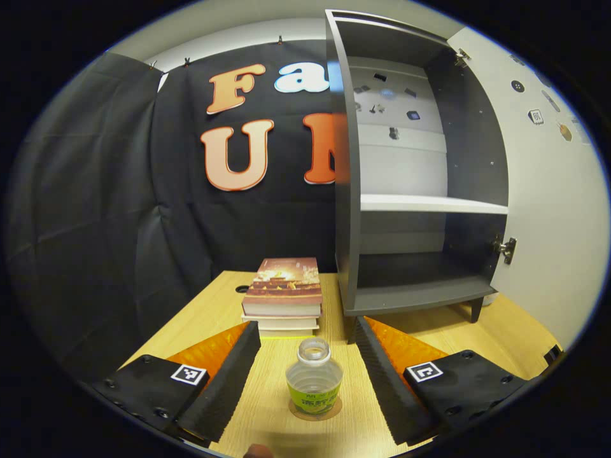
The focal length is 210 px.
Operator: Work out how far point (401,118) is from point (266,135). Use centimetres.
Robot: around 50.7 cm
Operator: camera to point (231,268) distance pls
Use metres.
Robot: around 0.868 m
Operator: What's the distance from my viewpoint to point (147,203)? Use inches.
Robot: around 29.2 in
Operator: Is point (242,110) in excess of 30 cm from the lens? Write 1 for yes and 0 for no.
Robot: 1
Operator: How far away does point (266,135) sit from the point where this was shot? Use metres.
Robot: around 0.719 m
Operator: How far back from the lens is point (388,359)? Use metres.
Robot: around 0.079 m
